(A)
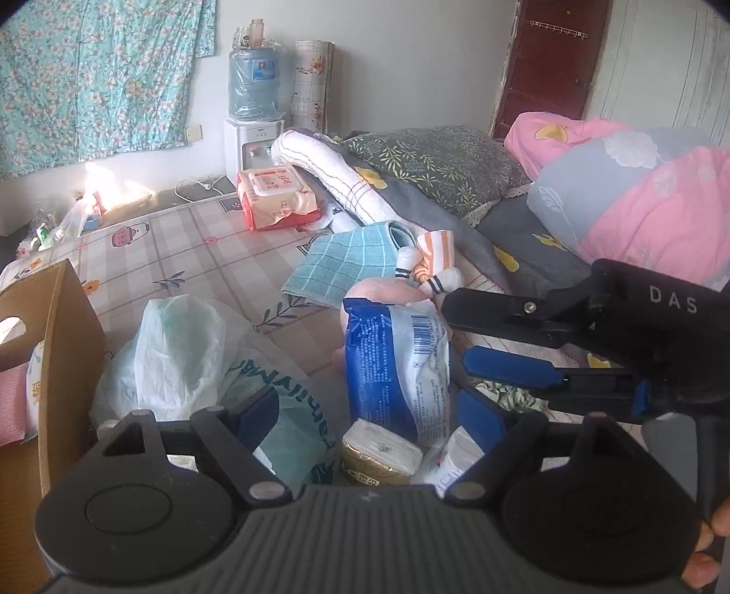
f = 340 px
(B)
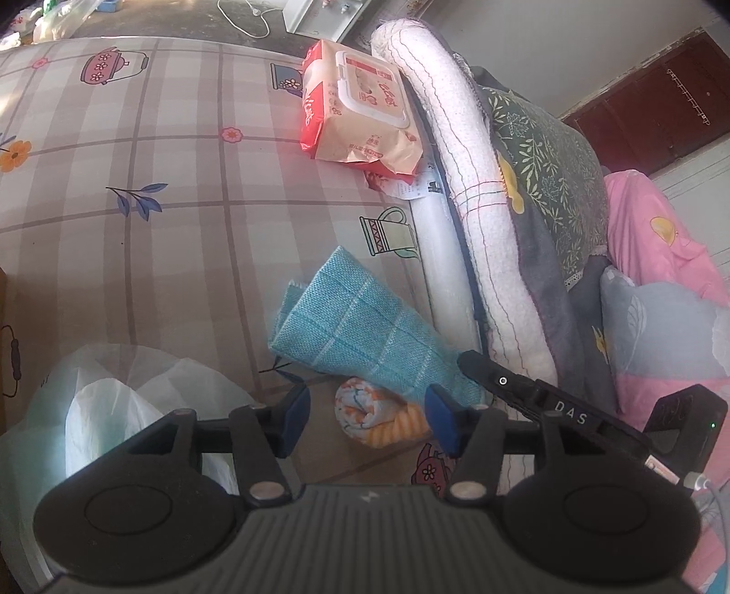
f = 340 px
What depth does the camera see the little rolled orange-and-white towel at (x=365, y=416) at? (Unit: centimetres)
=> 20.8 cm
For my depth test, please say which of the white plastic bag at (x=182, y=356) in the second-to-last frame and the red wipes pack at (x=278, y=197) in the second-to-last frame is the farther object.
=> the red wipes pack
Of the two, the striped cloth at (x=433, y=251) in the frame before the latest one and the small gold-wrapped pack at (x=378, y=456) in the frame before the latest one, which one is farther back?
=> the striped cloth
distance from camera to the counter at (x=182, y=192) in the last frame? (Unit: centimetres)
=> 22.2 cm
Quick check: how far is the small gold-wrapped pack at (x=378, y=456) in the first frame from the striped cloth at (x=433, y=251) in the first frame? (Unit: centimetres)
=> 22.4 cm
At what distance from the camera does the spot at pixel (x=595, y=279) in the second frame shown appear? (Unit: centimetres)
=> 52.9 cm
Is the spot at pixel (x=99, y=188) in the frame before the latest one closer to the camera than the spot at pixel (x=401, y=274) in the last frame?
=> no
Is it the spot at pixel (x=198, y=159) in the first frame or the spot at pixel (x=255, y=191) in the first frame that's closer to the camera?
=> the spot at pixel (x=255, y=191) in the first frame
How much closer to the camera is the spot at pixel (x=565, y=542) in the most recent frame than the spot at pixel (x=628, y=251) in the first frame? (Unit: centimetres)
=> 36.7 cm
